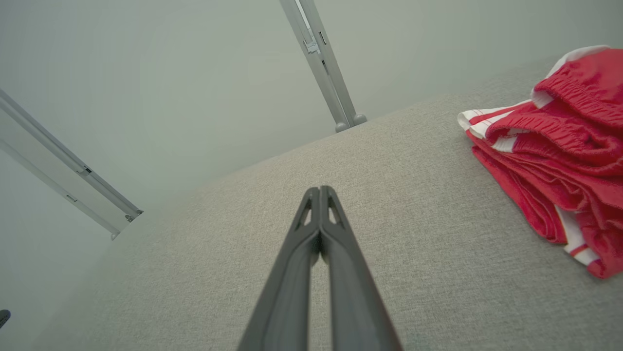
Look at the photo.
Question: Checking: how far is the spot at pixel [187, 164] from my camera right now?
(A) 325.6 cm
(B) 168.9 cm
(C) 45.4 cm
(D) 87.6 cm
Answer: D

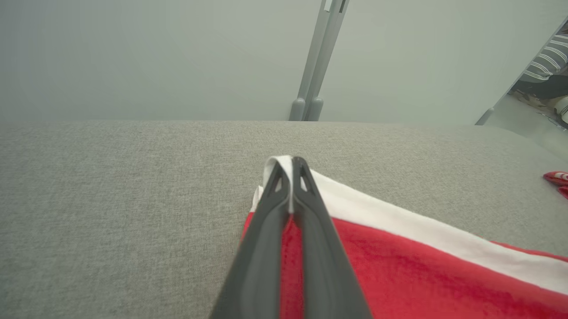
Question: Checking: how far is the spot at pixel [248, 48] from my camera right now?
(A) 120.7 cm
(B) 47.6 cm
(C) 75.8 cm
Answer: B

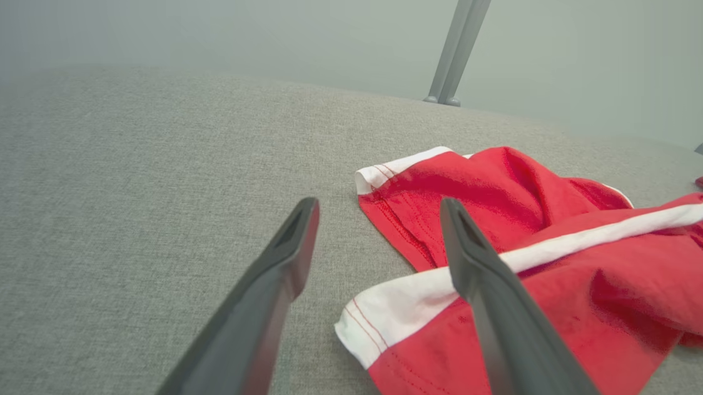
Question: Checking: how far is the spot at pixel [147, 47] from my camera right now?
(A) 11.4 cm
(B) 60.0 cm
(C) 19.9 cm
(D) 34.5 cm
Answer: B

